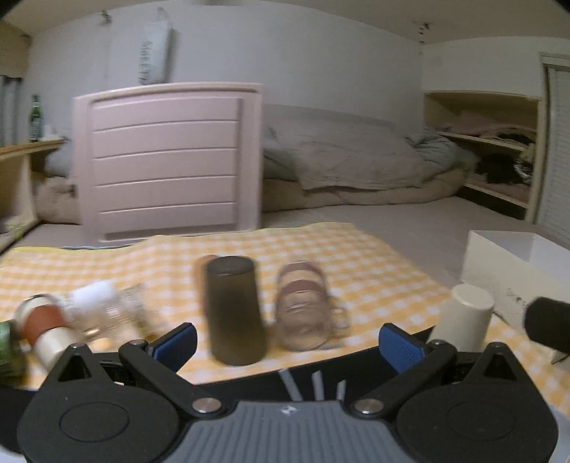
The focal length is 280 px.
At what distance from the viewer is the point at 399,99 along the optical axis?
1.40 meters

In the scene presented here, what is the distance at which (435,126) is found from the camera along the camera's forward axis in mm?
1493

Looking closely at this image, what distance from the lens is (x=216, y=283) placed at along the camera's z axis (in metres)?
0.28

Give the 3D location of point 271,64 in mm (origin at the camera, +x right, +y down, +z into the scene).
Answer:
(-66, -806, 1146)

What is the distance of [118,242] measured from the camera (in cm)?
66.5

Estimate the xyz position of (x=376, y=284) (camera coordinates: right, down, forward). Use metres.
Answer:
(0.165, 0.094, 0.469)

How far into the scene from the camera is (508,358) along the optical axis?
64mm

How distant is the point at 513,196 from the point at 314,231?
1.14 meters

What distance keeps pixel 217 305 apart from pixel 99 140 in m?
0.60

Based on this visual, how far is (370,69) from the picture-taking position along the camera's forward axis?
1.29m

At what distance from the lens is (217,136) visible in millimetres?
666

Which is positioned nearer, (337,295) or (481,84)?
(337,295)

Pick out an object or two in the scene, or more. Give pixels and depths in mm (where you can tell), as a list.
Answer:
- clear glass (126, 313)
- yellow checked cloth (325, 246): 619 mm
- dark grey cup (235, 310): 286 mm

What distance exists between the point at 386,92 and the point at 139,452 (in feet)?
5.55

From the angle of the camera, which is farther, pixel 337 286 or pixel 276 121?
pixel 276 121

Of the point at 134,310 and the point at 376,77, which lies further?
the point at 376,77

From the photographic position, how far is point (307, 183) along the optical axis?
0.99 meters

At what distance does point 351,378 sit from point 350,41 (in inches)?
60.86
